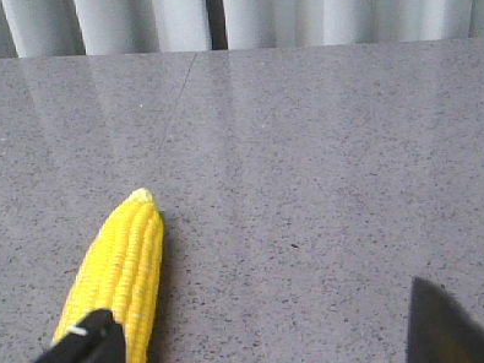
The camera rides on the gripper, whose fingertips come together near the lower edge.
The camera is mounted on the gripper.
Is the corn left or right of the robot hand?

left

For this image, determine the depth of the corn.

335 mm

